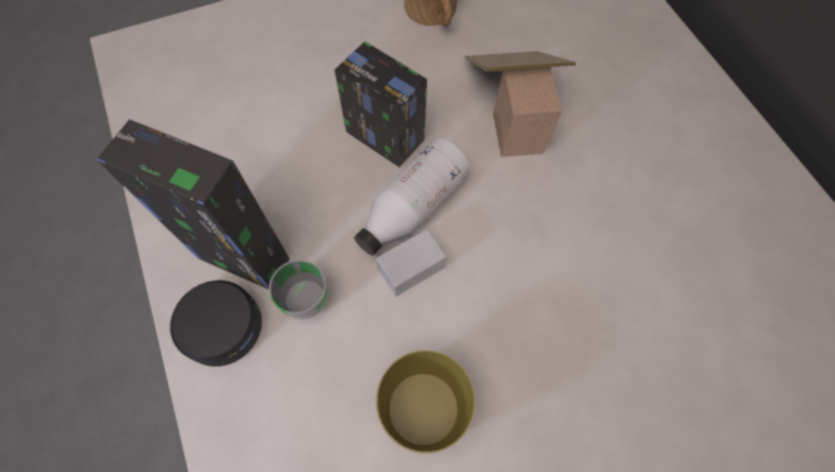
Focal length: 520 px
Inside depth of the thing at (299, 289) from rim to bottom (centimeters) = 4.3
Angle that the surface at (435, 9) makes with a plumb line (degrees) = 0
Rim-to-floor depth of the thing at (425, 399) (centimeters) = 7.5
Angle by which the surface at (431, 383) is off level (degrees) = 0
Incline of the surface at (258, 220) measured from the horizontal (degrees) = 90
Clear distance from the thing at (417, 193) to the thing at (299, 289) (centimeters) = 5.3
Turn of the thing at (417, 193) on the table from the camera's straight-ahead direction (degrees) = 39
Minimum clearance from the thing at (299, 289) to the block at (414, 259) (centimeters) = 5.7
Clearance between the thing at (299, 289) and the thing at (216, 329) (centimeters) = 2.1
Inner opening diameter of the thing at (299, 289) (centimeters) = 5.3
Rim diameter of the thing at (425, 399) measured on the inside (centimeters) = 8.4
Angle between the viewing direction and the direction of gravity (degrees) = 24
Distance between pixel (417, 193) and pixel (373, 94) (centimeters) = 11.2
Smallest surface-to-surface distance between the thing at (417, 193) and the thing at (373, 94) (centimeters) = 1.9
